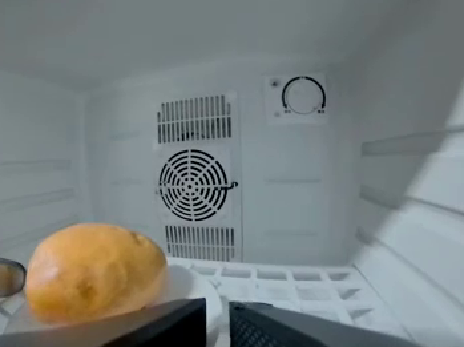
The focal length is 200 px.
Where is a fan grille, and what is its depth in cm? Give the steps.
Location: (196, 185)
Opposite edges: (167, 159), (219, 210)
Span in the image = sqrt((219 - 167)^2 + (210 - 159)^2) = 73 px
Real span: about 8.1 cm
Distance = focal length * real span / span in the image = 200 * 8.1 / 73 = 22.2 cm
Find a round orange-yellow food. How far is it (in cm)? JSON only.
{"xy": [97, 270], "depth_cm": 9.3}
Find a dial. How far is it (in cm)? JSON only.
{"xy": [302, 95], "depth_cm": 18.3}
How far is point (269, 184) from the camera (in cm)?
20.9
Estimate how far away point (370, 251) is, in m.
0.149
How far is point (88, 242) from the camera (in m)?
0.101
